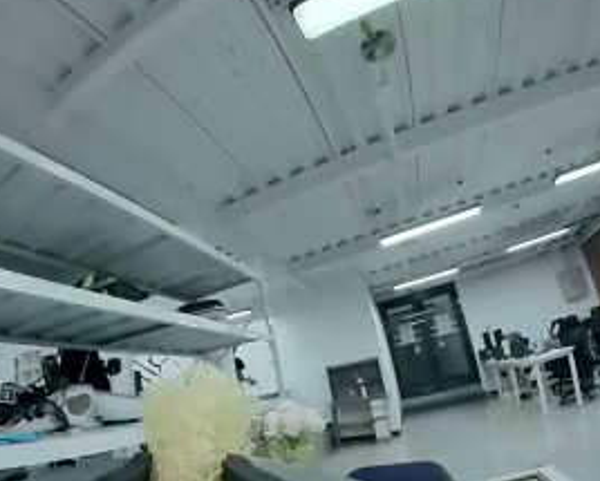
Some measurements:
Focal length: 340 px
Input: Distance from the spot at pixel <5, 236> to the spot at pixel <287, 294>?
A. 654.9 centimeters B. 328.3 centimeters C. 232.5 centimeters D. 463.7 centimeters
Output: D
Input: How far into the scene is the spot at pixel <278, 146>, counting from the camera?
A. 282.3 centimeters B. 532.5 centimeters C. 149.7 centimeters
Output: A
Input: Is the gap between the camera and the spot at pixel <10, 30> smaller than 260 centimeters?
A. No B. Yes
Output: B
